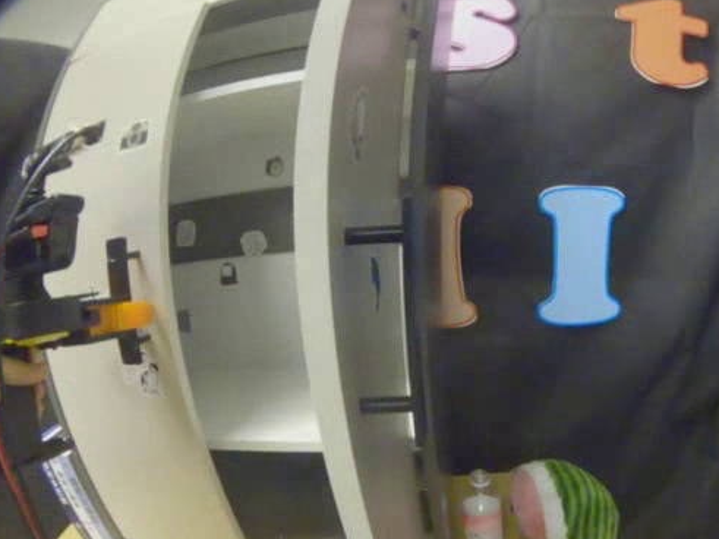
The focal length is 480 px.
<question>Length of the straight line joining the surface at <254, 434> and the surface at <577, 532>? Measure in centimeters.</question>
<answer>Straight line: 38.4cm.</answer>
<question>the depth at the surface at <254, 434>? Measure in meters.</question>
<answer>Around 0.459m.</answer>
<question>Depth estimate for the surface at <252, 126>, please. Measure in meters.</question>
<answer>Roughly 0.554m from the viewpoint.</answer>
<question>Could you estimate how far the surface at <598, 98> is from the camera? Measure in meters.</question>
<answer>That's 0.566m.</answer>
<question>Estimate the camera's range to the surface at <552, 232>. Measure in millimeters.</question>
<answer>About 602mm from the camera.</answer>
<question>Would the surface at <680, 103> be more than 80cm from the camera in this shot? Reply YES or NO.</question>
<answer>NO</answer>
